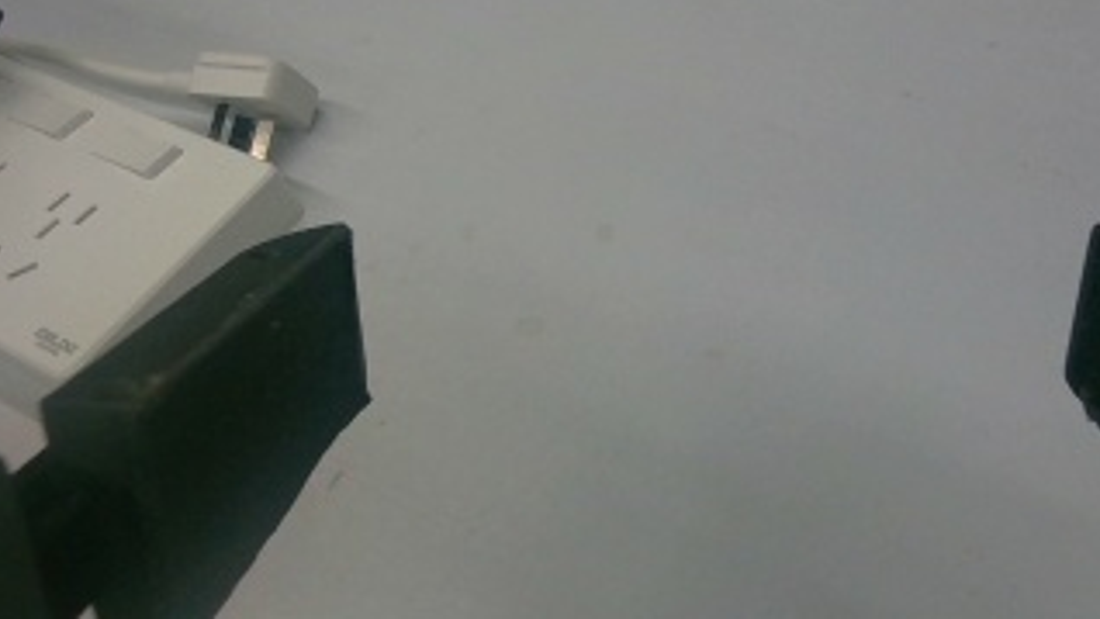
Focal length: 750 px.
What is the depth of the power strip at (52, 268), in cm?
26.0
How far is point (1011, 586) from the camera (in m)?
0.190
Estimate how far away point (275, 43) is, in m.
0.342
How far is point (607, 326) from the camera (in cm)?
24.1
